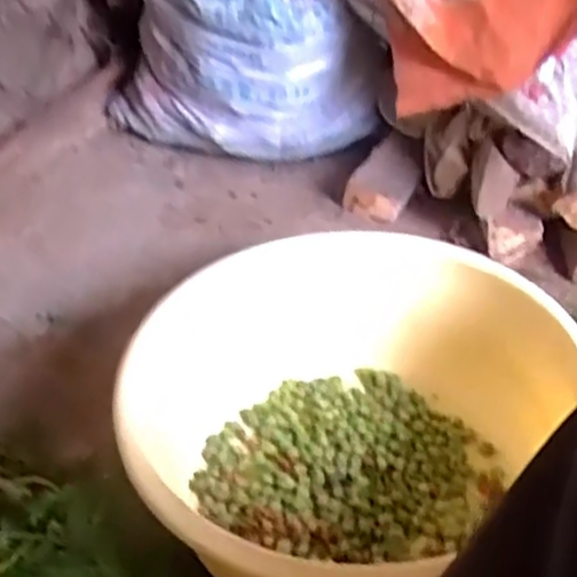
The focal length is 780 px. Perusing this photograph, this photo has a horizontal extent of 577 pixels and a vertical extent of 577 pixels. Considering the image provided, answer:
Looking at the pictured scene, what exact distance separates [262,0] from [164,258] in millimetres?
402

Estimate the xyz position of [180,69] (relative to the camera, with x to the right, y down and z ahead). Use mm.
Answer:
(-170, -347, 1260)

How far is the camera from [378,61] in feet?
3.806

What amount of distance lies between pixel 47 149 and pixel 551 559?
1069 mm

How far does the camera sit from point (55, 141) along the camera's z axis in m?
1.315

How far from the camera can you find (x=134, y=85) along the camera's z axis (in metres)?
1.396

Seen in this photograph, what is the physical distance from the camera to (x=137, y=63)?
143.6 cm

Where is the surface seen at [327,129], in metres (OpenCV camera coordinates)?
(0.065, -0.257, 1.272)

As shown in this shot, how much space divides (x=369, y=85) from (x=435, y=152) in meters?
0.170

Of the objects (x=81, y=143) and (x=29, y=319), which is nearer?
(x=29, y=319)

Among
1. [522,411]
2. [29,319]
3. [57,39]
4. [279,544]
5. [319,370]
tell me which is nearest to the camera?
[279,544]

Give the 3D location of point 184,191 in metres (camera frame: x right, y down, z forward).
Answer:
(-0.167, -0.157, 1.288)

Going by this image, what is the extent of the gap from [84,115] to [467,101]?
704mm

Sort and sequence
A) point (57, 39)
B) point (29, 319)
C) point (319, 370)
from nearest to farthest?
point (319, 370) → point (29, 319) → point (57, 39)

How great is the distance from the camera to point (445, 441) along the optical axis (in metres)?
0.866

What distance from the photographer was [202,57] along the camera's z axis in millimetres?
1183

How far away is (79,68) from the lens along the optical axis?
1.402 m

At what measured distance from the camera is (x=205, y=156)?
1334 mm

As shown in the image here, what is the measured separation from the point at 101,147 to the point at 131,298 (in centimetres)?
38.8

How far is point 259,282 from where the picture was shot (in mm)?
899

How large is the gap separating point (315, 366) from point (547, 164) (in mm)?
414

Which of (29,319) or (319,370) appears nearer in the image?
(319,370)

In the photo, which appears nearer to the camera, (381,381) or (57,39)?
(381,381)
